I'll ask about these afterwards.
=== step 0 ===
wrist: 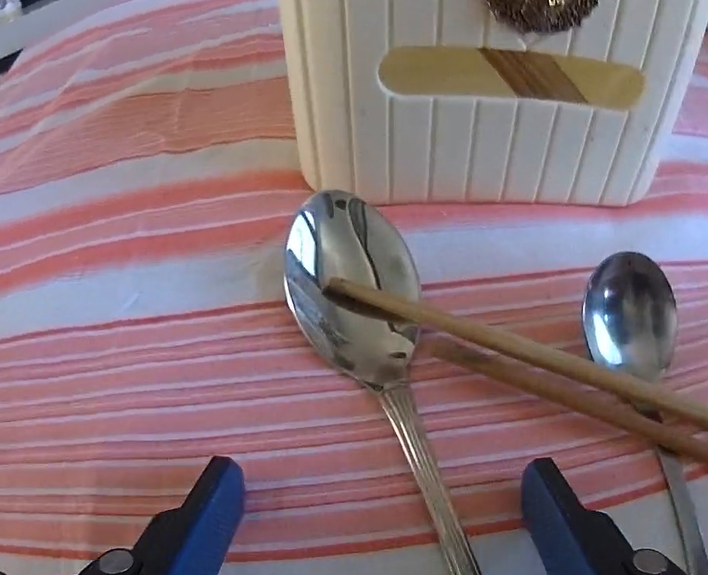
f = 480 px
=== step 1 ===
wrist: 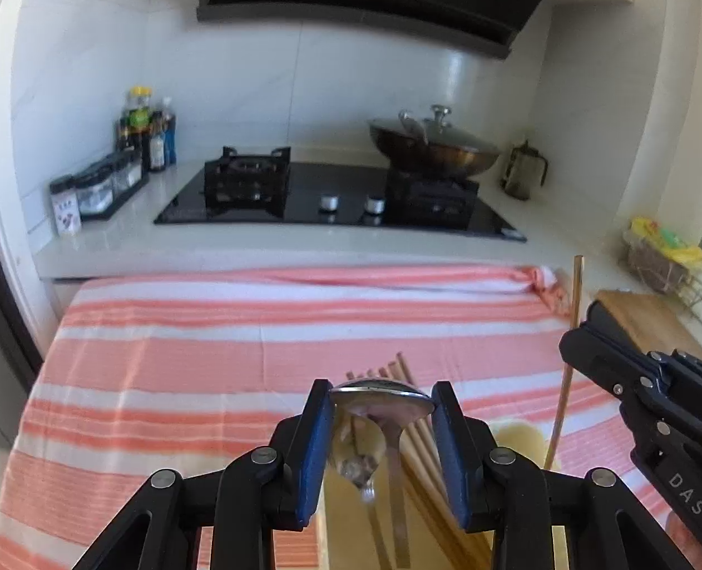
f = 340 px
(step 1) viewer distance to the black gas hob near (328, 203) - 63.9 centimetres
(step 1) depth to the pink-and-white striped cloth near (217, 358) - 39.3 centimetres
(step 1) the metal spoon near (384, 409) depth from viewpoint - 11.3 centimetres
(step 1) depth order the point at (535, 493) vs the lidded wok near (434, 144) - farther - the lidded wok near (434, 144)
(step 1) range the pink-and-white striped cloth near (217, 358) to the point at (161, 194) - 50.2 centimetres
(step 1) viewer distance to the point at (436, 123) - 73.7 centimetres
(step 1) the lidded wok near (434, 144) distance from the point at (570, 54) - 69.1 centimetres
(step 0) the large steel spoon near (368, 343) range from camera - 14.0 centimetres
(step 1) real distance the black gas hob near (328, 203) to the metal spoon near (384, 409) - 56.5 centimetres
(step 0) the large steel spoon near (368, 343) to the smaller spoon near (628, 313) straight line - 8.0 centimetres
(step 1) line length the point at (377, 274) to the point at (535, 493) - 47.8 centimetres
